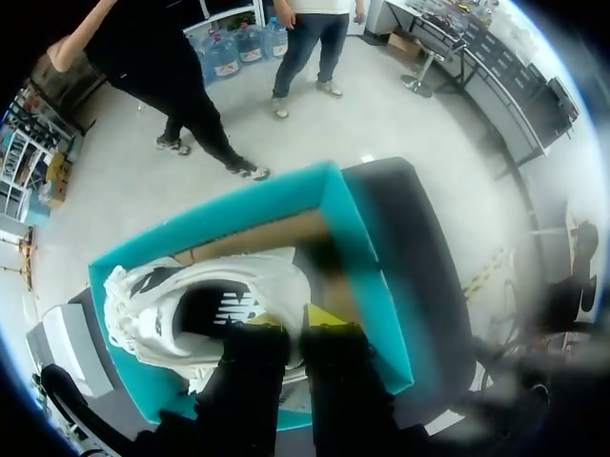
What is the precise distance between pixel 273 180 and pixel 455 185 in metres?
1.679

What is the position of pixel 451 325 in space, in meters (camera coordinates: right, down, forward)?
(0.336, 0.208, 0.312)

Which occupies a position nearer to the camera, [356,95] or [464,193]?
[464,193]

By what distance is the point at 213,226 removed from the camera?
0.881 feet

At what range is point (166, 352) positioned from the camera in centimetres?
9.4

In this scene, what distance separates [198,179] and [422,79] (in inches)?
93.44

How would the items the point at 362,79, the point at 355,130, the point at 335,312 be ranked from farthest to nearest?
the point at 362,79, the point at 355,130, the point at 335,312

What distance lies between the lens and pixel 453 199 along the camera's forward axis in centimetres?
121.0

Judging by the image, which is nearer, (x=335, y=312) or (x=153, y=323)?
(x=153, y=323)

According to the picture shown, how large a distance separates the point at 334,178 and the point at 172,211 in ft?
4.400

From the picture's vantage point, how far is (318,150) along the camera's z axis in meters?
1.268

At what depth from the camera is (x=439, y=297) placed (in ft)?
1.064

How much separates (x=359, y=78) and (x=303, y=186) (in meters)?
1.910

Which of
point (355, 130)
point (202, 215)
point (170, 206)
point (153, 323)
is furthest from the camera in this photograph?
point (355, 130)

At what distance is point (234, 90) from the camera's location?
1389mm

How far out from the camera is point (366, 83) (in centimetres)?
142.2

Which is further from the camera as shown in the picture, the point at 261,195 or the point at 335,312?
the point at 335,312

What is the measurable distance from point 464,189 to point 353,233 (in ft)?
5.529

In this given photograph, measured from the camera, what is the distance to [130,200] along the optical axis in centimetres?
122.1

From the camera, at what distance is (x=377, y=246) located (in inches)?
13.59

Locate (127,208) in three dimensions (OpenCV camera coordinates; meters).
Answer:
(-1.411, -0.180, 1.206)

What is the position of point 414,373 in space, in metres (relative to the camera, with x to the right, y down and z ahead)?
(0.244, 0.303, 0.293)

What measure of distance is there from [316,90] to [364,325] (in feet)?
5.615
